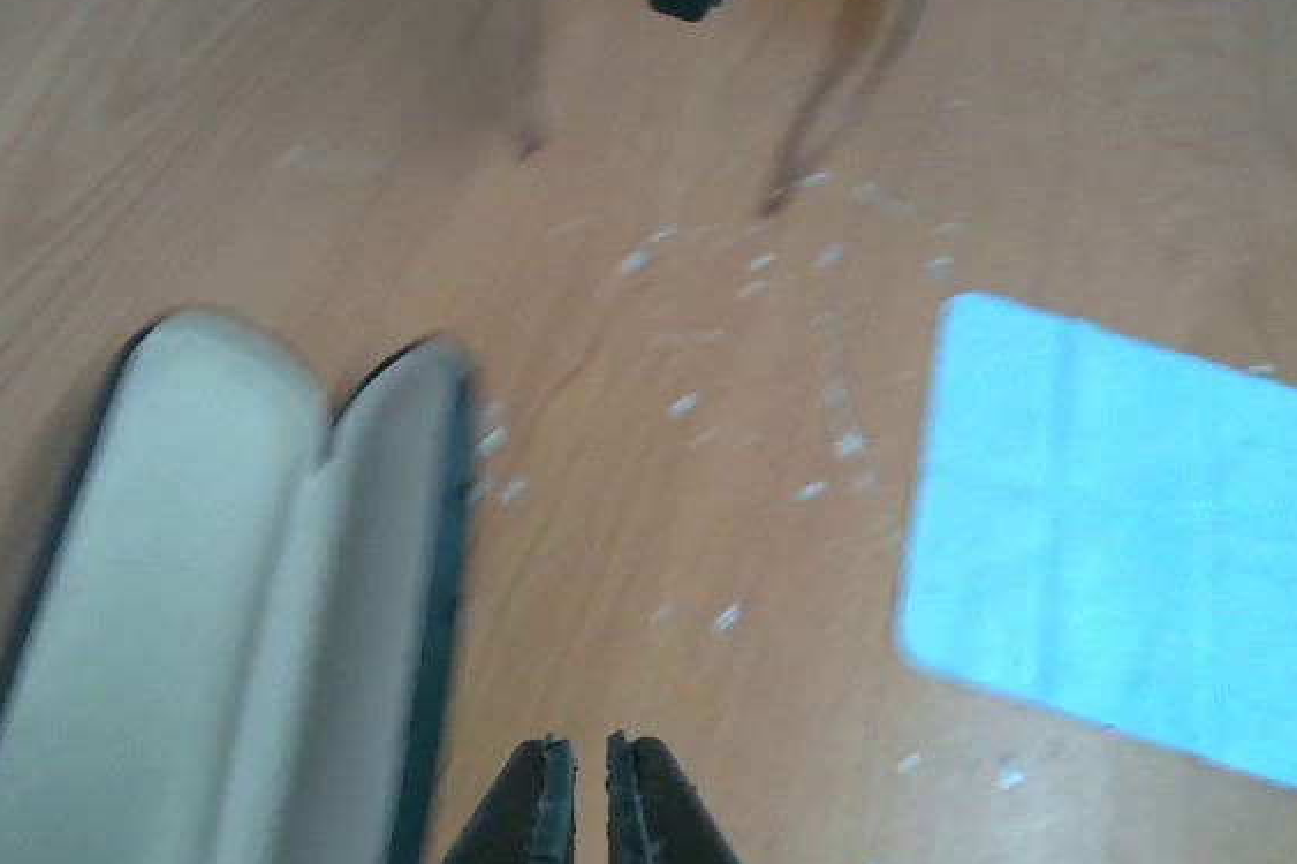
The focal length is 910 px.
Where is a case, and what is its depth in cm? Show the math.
Location: (203, 761)
Endpoints: (11, 649), (441, 706)
Size in pixels = √((441 − 11)² + (706 − 649)²) = 434 px
Actual size ≈ 9.3 cm
Distance from the camera = focal length × actual size / size in pixels = 910 × 9.3 / 434 = 19.5 cm
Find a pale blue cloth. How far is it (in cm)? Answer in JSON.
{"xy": [1116, 554], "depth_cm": 26.7}
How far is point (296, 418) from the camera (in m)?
0.25
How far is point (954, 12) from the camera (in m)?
0.37
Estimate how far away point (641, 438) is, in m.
0.27
